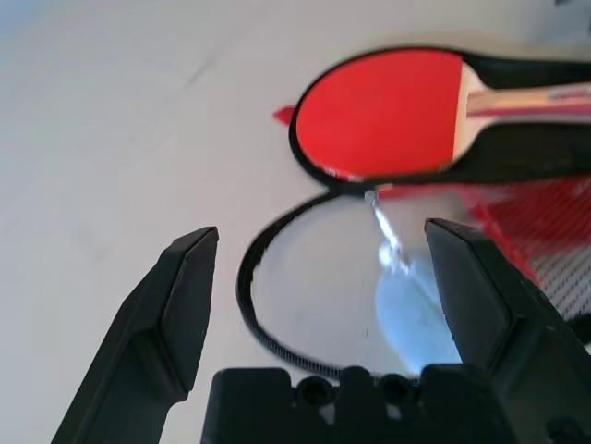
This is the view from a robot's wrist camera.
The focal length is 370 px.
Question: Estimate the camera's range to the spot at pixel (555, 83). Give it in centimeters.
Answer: 30.9 cm

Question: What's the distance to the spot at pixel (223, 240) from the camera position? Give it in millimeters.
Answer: 337 mm

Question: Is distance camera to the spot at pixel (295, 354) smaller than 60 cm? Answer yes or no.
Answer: yes

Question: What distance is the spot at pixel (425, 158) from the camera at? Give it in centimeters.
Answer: 30.1 cm

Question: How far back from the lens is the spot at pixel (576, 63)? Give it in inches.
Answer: 12.3 in

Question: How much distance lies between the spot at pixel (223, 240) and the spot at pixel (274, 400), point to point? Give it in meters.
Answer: 0.283 m

